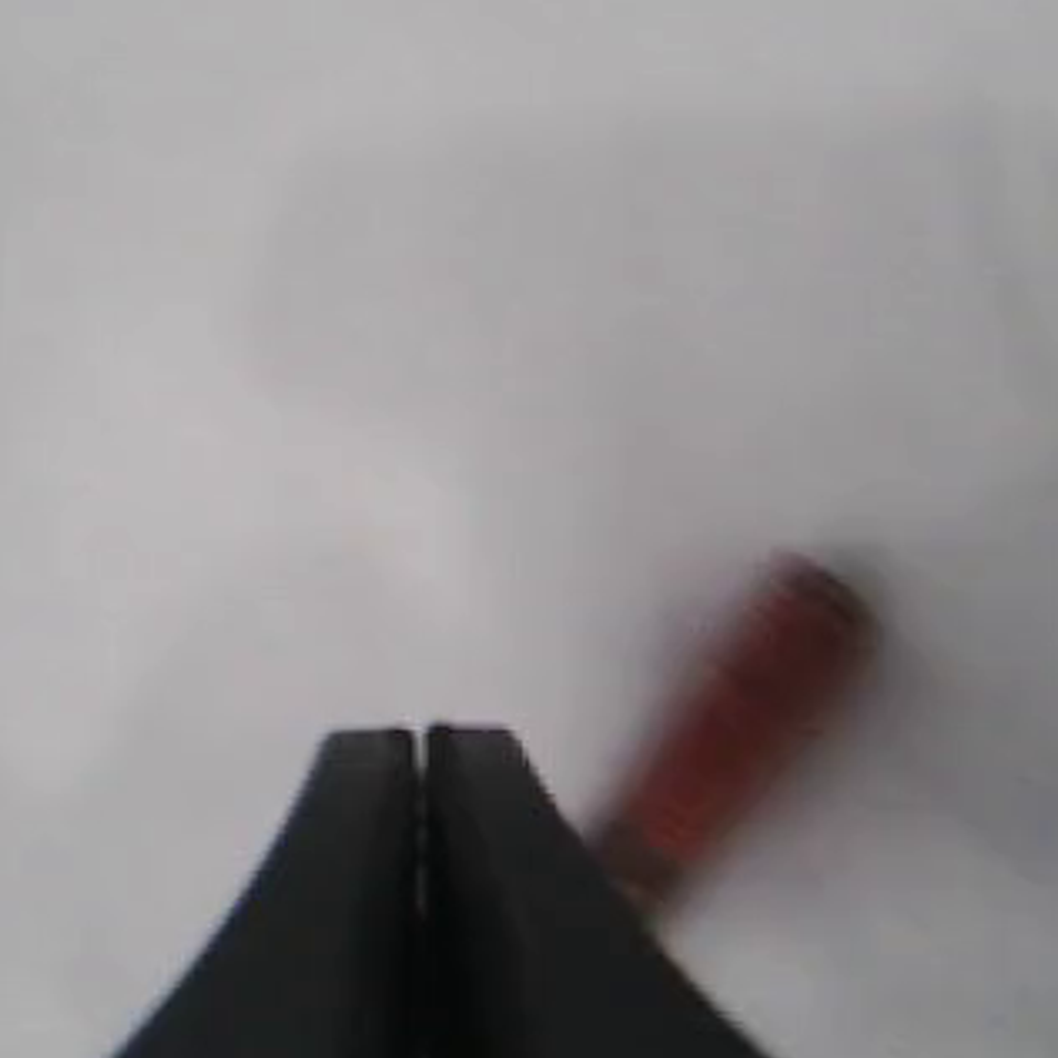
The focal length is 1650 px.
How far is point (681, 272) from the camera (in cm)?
14.5
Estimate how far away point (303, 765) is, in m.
0.168
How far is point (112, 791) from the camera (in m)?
0.185
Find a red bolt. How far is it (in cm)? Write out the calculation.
Position in the image: (744, 701)
Edges: (680, 690), (784, 780)
Size in the image = √((784 − 680)² + (780 − 690)²) = 138 px
Real size ≈ 1.1 cm
Distance = focal length × real size ÷ size in the image = 1650 × 1.1 ÷ 138 = 13.2 cm
